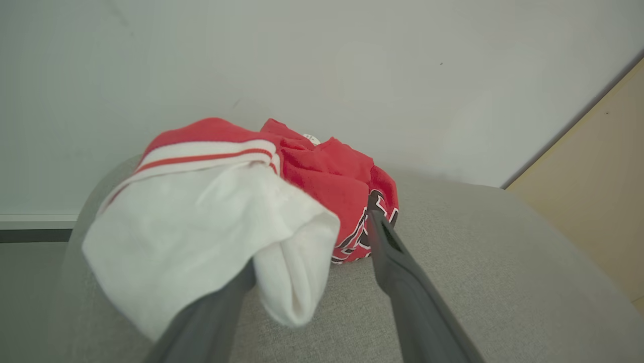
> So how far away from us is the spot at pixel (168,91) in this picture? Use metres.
0.36 metres, roughly.
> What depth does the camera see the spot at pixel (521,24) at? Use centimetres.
I'd say 44 centimetres.
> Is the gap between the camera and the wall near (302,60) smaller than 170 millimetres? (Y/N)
N
